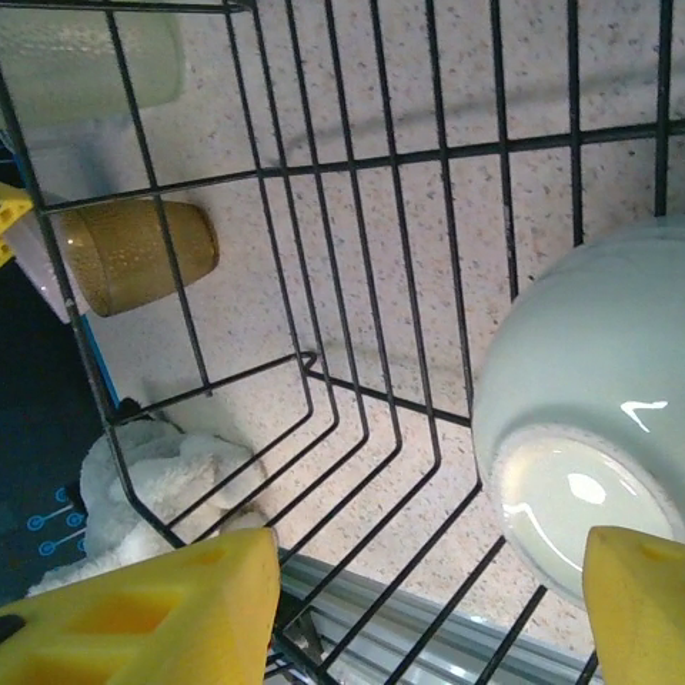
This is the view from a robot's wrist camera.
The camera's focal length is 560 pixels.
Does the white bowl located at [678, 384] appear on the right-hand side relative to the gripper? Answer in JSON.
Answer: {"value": true}
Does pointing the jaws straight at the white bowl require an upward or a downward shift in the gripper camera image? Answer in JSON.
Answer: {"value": "up"}
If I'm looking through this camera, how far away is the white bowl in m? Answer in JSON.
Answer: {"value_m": 0.107}
